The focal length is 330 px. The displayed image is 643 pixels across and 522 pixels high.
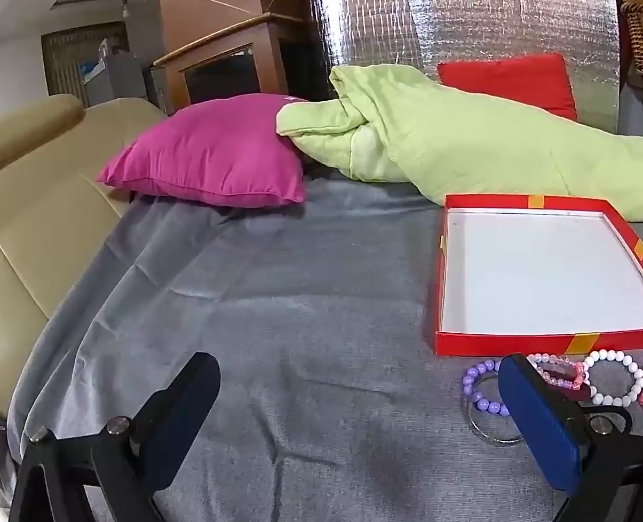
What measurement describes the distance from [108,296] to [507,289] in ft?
1.887

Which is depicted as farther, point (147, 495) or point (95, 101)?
point (95, 101)

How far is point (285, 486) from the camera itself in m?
0.212

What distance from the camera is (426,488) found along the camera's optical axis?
184 millimetres

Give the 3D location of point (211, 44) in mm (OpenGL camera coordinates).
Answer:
(-344, 632, -774)

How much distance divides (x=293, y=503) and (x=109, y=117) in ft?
3.112

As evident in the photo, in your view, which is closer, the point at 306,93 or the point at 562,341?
the point at 562,341

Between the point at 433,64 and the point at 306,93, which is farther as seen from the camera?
the point at 306,93

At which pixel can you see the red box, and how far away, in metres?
(512,342), 0.237 metres

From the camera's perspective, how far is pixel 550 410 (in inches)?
2.62

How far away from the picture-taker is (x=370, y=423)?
237 millimetres

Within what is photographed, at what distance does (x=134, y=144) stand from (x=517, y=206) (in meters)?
0.656

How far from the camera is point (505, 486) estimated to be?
165 mm

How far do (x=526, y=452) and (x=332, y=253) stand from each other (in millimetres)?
345

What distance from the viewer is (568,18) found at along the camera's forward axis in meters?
0.549

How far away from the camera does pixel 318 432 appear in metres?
0.243

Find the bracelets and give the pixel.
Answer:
(613, 378)

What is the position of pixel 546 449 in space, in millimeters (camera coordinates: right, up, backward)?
(61, -53, -64)

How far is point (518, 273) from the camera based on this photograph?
32.5cm
